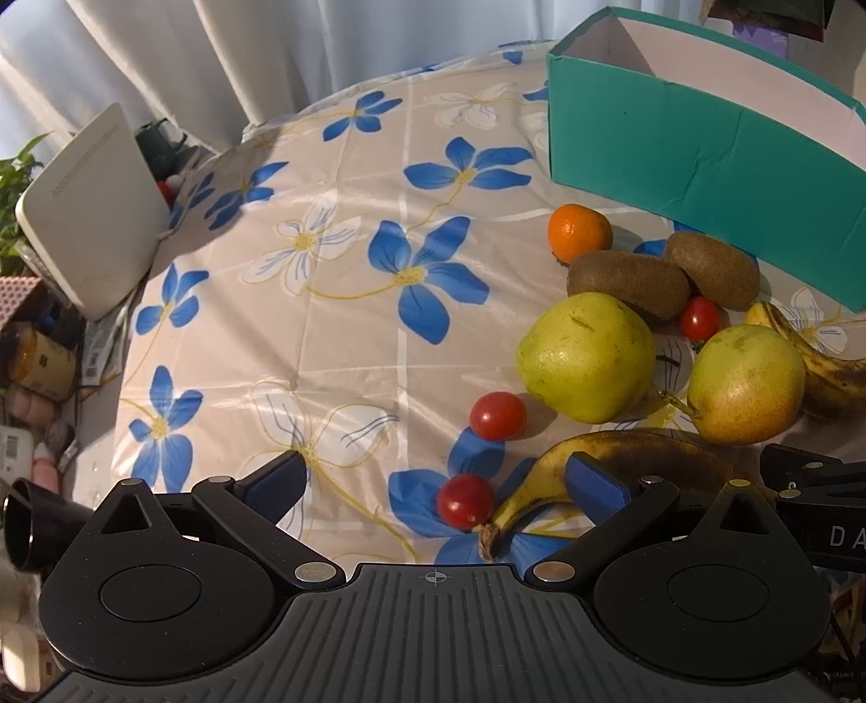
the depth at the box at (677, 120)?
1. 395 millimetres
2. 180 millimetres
2.
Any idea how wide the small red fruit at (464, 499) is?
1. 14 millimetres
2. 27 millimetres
2.
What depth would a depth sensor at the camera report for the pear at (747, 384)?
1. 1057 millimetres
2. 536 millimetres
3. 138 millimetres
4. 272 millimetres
3.
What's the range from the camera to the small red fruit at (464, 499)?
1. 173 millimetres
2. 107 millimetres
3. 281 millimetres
1.
